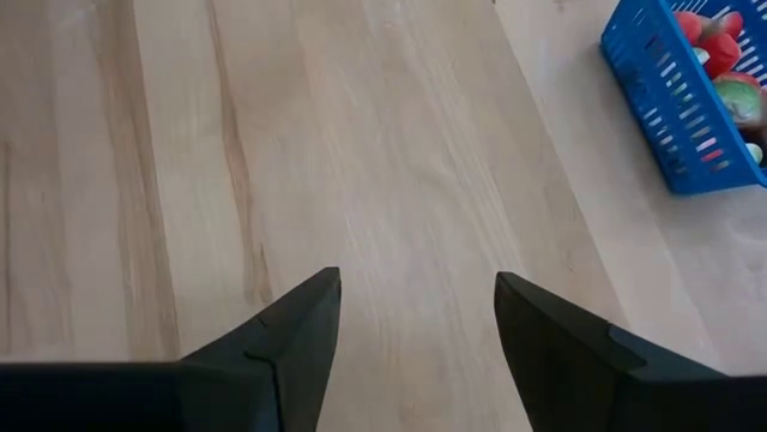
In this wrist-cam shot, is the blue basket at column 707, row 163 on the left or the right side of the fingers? My answer: right.
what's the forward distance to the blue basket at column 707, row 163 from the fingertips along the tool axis I'd say 0.117 m.
